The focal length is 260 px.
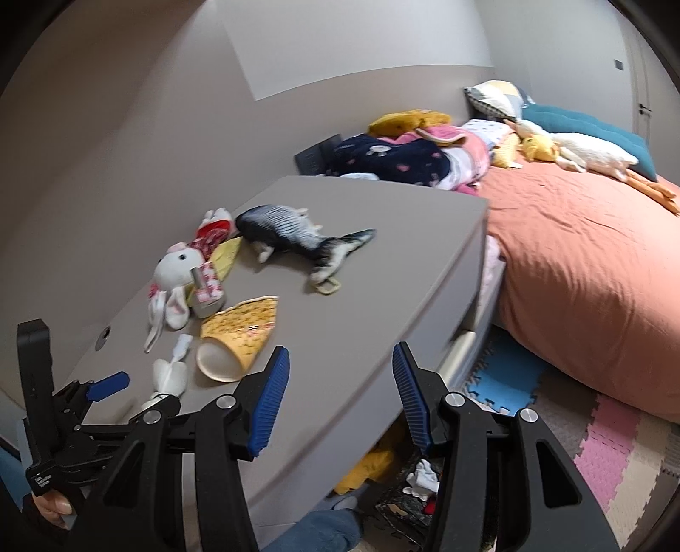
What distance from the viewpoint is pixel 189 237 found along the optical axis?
498 millimetres

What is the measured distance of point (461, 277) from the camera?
306 millimetres

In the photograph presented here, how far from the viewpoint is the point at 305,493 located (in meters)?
0.21

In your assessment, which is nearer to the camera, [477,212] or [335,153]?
[477,212]

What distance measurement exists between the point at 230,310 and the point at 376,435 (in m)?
0.23

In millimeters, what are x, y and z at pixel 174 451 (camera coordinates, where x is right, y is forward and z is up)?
(-54, 60, -54)

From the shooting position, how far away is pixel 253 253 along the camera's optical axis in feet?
1.25

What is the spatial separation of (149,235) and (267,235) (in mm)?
318

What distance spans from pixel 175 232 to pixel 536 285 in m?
0.92

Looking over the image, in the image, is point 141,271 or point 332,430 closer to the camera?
point 332,430

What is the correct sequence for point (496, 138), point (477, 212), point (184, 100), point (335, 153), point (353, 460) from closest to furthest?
1. point (353, 460)
2. point (477, 212)
3. point (184, 100)
4. point (335, 153)
5. point (496, 138)

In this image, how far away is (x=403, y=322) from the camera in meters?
0.22

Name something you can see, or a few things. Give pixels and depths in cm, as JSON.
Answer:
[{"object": "plush fish", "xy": [293, 238], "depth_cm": 31.9}, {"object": "white knotted wad", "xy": [170, 374], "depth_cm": 22.2}, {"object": "grey table", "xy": [383, 272], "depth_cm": 27.3}, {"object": "yellow paper cup", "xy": [236, 338], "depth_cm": 21.5}, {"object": "white plush rabbit", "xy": [172, 280], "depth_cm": 30.9}, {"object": "black trash bin", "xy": [404, 505], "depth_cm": 58.0}]

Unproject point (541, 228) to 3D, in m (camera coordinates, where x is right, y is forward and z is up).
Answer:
(0.618, 0.615, 0.180)

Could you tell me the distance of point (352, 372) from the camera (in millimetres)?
204

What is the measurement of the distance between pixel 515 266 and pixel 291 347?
2.185ft

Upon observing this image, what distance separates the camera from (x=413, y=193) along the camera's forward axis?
373 millimetres

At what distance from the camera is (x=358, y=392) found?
0.20 m
